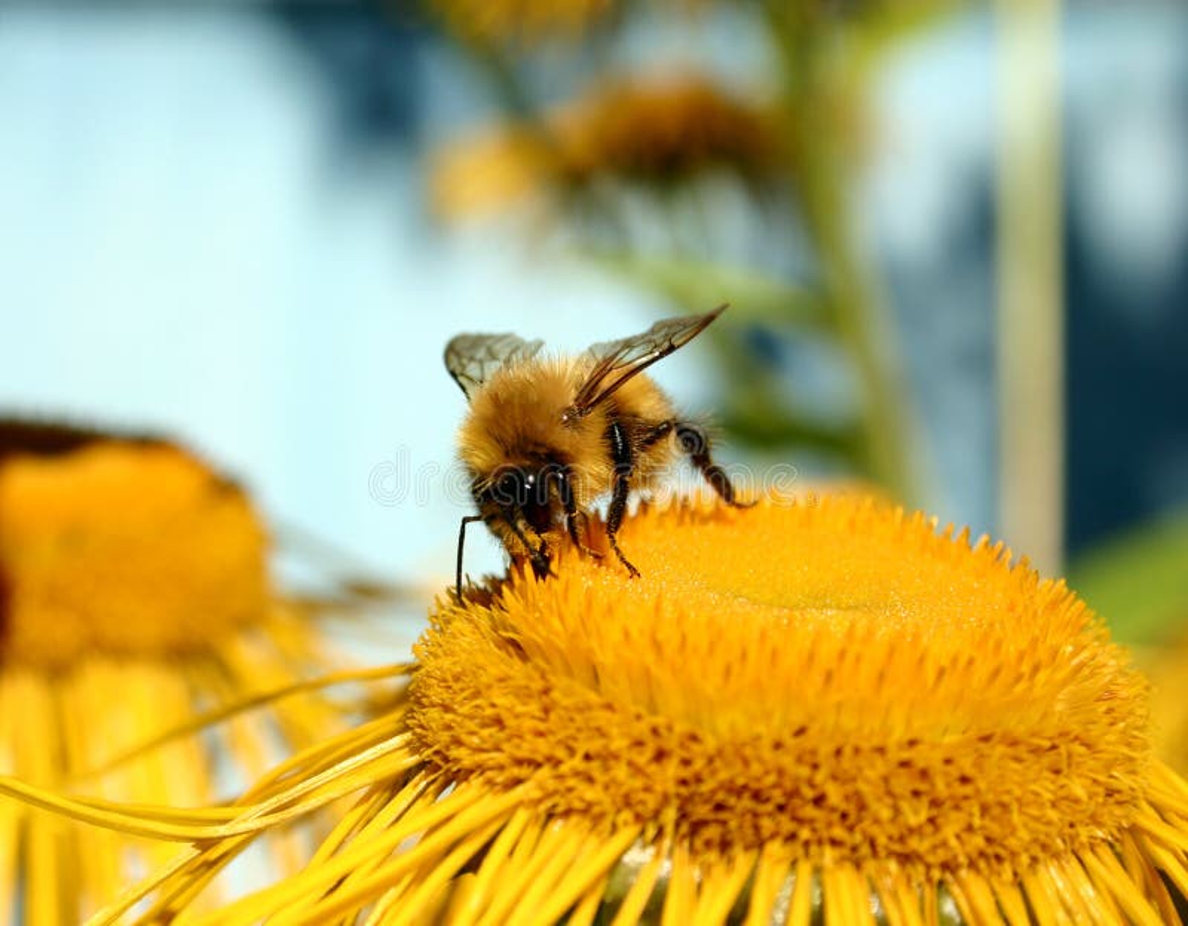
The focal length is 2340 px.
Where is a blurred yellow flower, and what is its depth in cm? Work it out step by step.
Position in the image: (611, 144)
Edge pixels: (432, 177), (768, 117)
Apparent size = √((768 - 432)² + (177 - 117)²) = 341 px
Physical size ≈ 3.6 cm
Depth = focal length · physical size / apparent size = 2340 · 3.6 / 341 = 24.7 cm
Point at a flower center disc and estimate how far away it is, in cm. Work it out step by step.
Position in the image: (795, 693)
Edge pixels: (420, 658), (1145, 723)
Apparent size = √((1145 - 420)² + (723 - 658)²) = 728 px
Physical size ≈ 3.2 cm
Depth = focal length · physical size / apparent size = 2340 · 3.2 / 728 = 10.3 cm
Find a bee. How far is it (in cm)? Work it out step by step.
Position in the image: (570, 437)
Edge pixels: (470, 478), (725, 309)
Apparent size = √((725 - 470)² + (478 - 309)²) = 306 px
Physical size ≈ 1.6 cm
Depth = focal length · physical size / apparent size = 2340 · 1.6 / 306 = 12.2 cm
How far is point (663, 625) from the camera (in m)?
0.104
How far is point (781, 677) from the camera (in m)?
0.101
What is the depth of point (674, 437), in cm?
13.3
